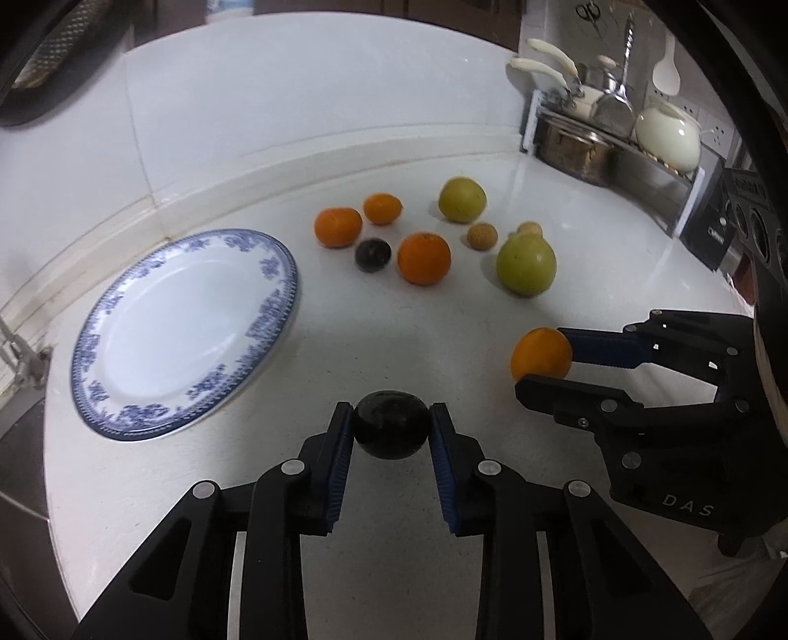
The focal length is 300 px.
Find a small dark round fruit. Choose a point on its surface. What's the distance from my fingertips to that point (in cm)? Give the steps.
Where the fingertips would meet: at (389, 411), depth ≈ 13.1 cm
Small dark round fruit: at (392, 431), depth ≈ 10.2 cm
Ahead = object depth - fingertip depth = 10.2 - 13.1 = -2.9 cm
Right of the fingertips ≈ 0.1 cm
Down from the fingertips ≈ 0.0 cm
Distance = sqrt(ahead^2 + right^2 + down^2) = sqrt((-2.9)^2 + 0.1^2 + 0.0^2) = 2.9 cm
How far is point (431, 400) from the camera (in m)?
0.17
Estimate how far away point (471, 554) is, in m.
0.11
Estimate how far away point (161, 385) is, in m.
0.16
